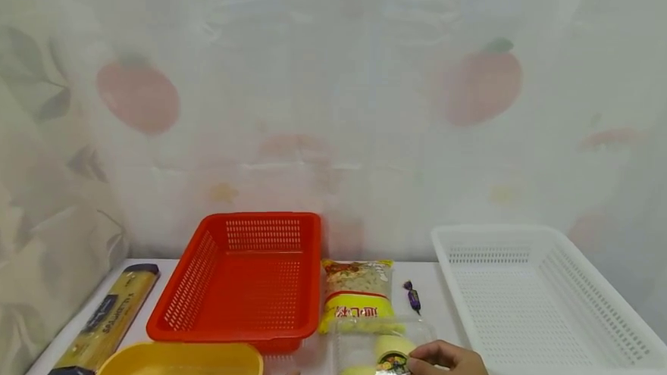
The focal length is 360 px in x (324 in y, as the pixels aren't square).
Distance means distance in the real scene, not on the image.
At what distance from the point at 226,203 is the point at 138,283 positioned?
0.857 feet

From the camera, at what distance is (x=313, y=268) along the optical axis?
665 millimetres

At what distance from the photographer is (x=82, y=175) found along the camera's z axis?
663mm

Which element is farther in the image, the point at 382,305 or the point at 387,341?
the point at 382,305

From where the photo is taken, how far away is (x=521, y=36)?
58.2cm

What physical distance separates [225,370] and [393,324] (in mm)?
298

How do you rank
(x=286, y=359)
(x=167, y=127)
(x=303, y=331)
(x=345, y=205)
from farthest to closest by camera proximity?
(x=345, y=205)
(x=167, y=127)
(x=286, y=359)
(x=303, y=331)

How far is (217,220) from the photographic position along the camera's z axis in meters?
0.828

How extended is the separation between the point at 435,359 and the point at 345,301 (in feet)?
0.738

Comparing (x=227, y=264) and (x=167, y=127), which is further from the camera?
(x=227, y=264)

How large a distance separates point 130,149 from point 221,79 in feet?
0.859

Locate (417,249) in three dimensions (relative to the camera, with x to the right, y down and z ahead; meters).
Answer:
(0.202, 0.165, 0.861)

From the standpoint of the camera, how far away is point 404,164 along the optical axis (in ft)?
2.415

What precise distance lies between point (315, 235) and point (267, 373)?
0.288 meters

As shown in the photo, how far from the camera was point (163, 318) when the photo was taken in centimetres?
57.9

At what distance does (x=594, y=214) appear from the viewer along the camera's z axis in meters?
0.741

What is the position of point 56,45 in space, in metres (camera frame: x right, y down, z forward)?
(-0.458, -0.259, 0.575)

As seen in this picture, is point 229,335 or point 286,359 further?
point 286,359

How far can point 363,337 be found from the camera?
58.8 centimetres

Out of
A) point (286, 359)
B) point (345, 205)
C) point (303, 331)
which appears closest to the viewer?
point (303, 331)

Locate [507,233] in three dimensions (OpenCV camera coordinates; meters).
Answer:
(0.384, 0.112, 0.794)

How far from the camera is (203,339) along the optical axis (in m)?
0.541

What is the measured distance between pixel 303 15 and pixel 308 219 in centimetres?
45.3
